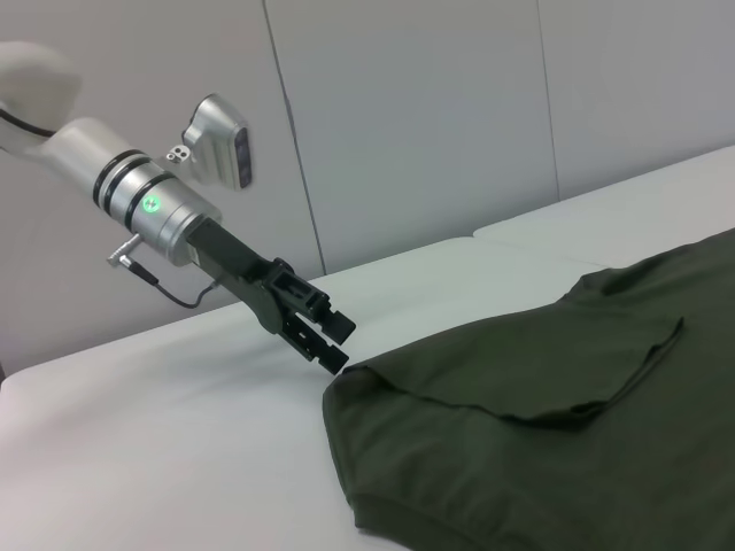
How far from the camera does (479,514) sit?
0.367 meters

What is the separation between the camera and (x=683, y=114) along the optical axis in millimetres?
1102

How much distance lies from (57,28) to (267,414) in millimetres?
503

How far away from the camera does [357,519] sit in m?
0.390

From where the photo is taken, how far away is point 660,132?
1.094 metres

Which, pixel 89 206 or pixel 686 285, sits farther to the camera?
pixel 89 206

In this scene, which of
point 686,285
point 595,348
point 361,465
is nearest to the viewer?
point 361,465

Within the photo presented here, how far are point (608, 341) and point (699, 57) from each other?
74.8 cm

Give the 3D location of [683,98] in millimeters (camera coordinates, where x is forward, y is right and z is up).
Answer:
(1094, 482, 279)

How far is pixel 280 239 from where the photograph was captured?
2.927 ft

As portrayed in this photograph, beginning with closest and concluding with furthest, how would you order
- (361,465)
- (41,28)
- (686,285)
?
(361,465) → (686,285) → (41,28)

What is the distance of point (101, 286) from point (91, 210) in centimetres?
8.8

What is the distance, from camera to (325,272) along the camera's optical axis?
0.921 m

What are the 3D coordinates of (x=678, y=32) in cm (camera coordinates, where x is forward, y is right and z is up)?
(106.0, 45.9, 36.9)

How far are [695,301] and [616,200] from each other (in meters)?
0.416

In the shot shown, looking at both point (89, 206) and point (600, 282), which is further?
point (89, 206)

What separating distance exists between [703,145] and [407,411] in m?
0.873

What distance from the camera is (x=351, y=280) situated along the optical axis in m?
0.849

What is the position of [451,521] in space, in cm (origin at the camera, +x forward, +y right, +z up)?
(36.8, 4.1, -12.9)

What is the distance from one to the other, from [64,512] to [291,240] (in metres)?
0.490

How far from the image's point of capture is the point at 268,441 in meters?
0.501

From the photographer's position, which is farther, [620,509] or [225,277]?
[225,277]

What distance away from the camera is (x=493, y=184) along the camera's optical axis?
1.002 metres
